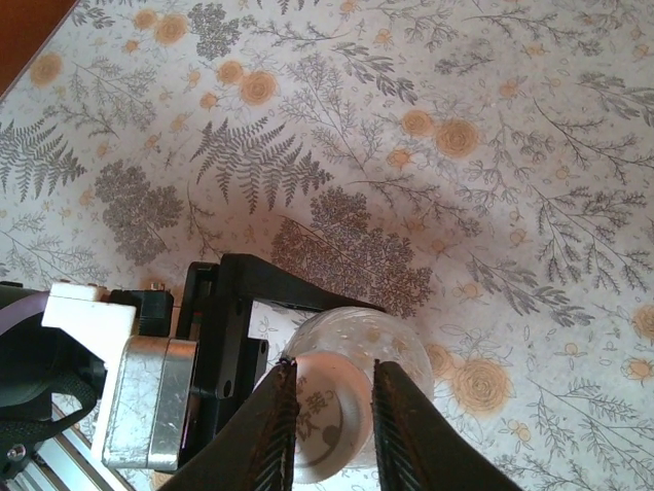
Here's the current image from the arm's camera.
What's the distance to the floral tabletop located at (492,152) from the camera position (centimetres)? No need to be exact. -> Approximately 36 centimetres.
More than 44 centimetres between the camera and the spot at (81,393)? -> Nope.
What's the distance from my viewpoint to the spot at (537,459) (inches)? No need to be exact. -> Approximately 12 inches.
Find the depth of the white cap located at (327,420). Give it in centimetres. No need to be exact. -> Approximately 10 centimetres.
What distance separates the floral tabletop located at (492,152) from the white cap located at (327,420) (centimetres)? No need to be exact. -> Approximately 33 centimetres.
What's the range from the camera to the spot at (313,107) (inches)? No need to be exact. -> Approximately 16 inches.
